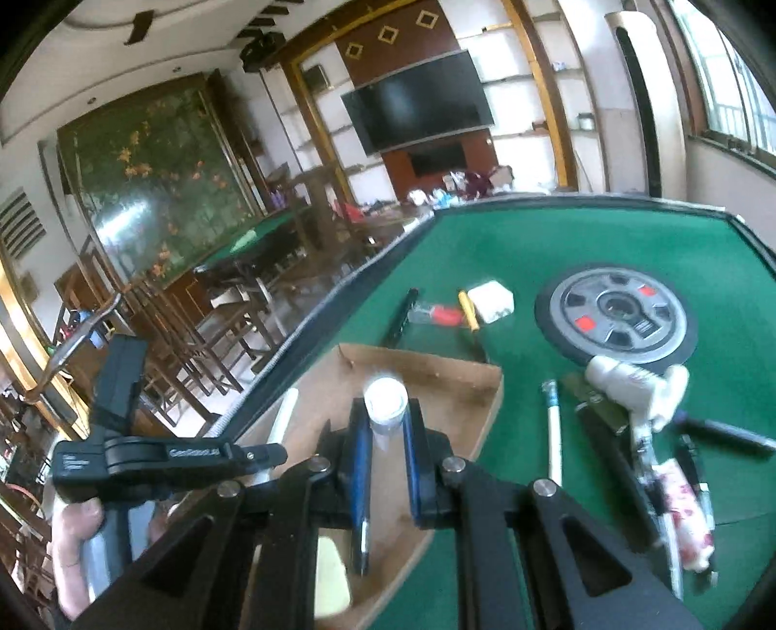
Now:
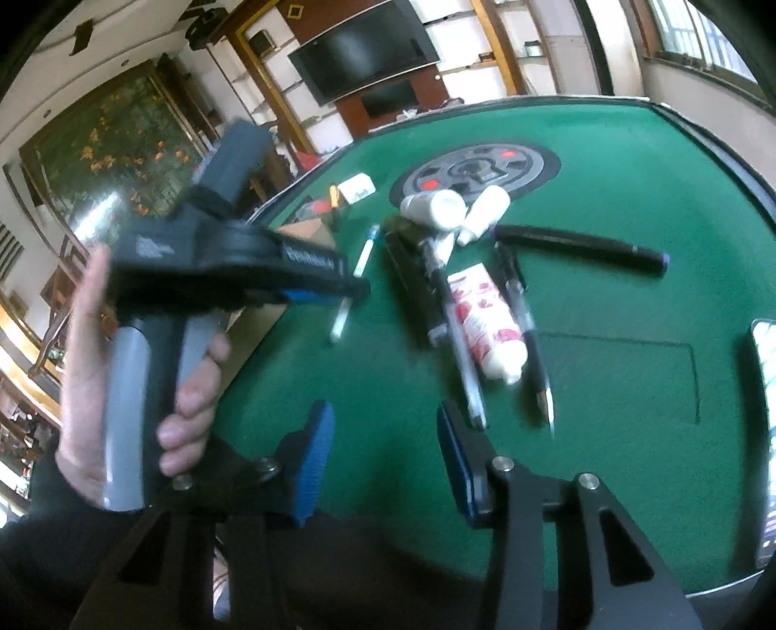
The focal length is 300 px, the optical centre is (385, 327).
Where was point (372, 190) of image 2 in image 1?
[512, 310]
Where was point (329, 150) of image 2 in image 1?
[370, 205]
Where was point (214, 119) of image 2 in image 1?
[256, 149]
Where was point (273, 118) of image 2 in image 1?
[317, 159]
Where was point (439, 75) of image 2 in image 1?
[491, 140]
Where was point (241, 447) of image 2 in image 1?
out of view
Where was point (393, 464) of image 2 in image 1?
out of view
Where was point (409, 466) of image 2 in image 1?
out of view
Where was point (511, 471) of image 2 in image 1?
on the gripper
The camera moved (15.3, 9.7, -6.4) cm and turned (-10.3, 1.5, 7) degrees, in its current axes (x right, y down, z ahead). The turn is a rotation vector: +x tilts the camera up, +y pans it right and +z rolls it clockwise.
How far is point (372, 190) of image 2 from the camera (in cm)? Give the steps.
In image 1: (512, 310)
Lens distortion: too large to triangulate
Depth ≈ 39.7 cm
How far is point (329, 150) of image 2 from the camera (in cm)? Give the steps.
In image 1: (370, 205)
Lens distortion: too large to triangulate
Depth ≈ 262.2 cm
